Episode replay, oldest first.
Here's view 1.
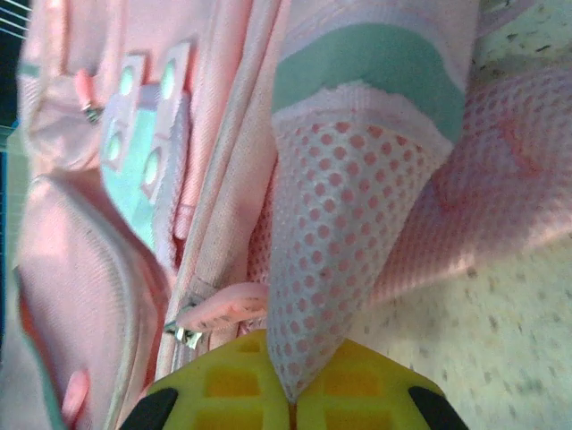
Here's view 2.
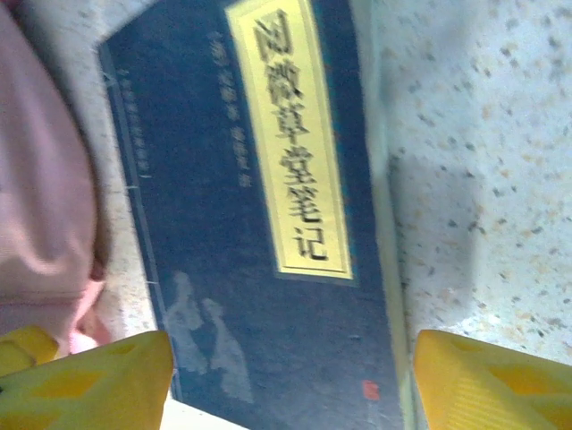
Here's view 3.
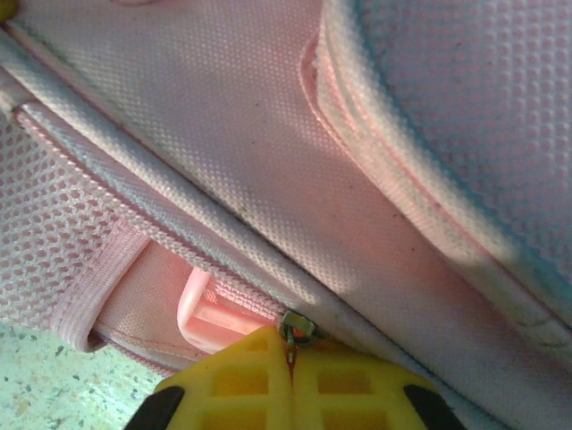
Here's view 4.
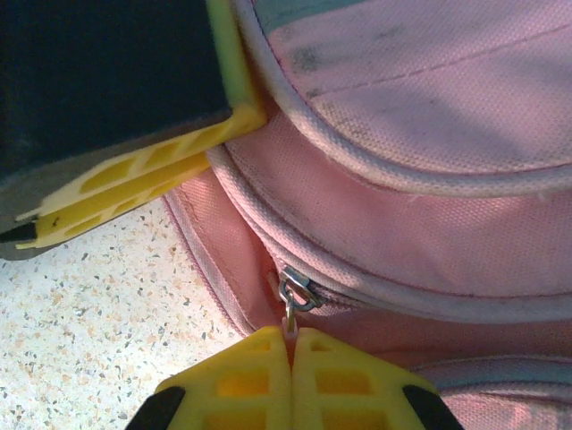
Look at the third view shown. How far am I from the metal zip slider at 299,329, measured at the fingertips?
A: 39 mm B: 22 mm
B: 22 mm
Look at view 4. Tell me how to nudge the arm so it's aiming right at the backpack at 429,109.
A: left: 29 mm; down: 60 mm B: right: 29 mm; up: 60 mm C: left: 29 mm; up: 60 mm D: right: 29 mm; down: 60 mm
B: right: 29 mm; up: 60 mm
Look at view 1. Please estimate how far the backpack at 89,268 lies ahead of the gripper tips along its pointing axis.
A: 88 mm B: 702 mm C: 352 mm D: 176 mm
A: 88 mm
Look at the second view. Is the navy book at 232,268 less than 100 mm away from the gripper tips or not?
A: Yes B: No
A: Yes
